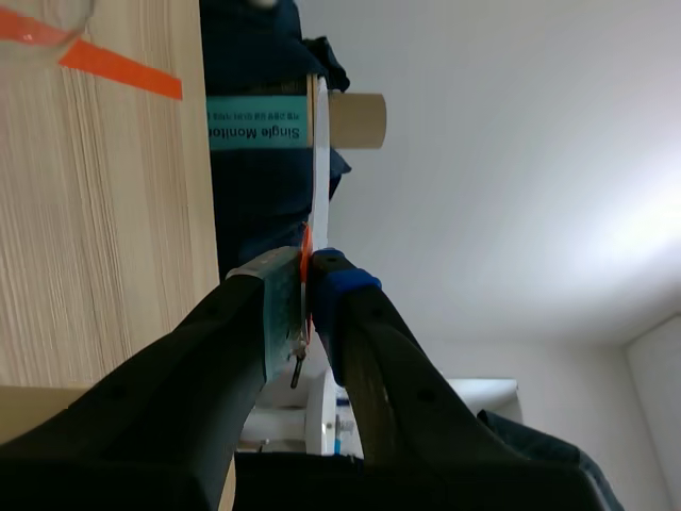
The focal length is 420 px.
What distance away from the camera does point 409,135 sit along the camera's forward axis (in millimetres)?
1151

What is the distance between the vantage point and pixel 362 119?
1.898 ft

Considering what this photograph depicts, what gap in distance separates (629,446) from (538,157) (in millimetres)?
1861

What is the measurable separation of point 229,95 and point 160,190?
220 millimetres

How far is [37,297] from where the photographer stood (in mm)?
225

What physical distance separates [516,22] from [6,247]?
99.0cm

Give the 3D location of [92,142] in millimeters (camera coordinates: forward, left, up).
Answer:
(268, 166, 72)

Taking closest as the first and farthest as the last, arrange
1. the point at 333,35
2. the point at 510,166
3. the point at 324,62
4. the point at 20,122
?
the point at 20,122
the point at 324,62
the point at 333,35
the point at 510,166

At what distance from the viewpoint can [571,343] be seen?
2370 millimetres

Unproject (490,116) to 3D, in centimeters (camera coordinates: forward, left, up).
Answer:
(108.1, -37.3, 35.7)

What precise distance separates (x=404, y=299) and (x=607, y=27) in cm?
137.6

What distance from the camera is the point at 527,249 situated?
159.5 cm

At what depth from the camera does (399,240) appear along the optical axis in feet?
5.218

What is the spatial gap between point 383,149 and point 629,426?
83.33 inches

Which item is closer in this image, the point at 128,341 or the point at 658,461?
the point at 128,341

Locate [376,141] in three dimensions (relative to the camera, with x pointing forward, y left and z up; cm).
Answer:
(59.6, -4.1, 16.1)

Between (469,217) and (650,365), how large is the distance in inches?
61.35

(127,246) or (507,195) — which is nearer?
(127,246)

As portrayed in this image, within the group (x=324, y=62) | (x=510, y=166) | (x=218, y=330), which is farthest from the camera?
(x=510, y=166)

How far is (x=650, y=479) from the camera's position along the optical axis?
207.2 cm

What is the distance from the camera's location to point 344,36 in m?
0.924

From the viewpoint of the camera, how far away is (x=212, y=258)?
1.572ft

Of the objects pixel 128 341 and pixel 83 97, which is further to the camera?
pixel 128 341
